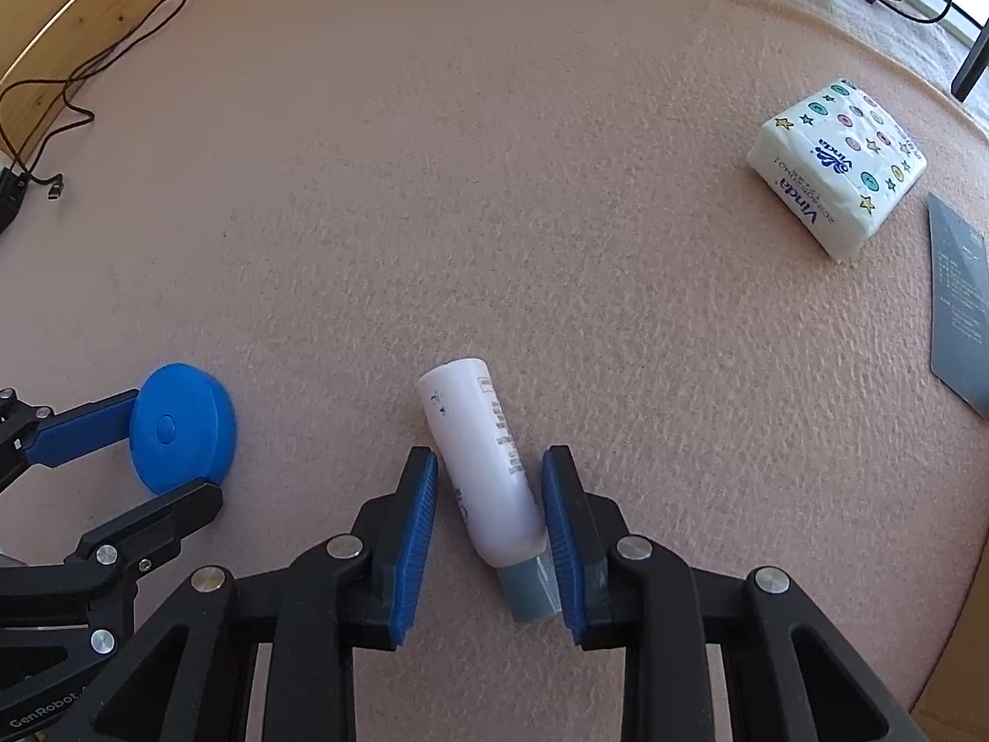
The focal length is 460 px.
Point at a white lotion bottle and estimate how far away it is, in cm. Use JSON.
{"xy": [508, 533], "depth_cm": 11.0}
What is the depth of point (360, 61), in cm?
19.6
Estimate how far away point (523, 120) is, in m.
0.167
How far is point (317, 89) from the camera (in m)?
0.193
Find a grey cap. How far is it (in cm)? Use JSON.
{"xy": [529, 583], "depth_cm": 11.1}
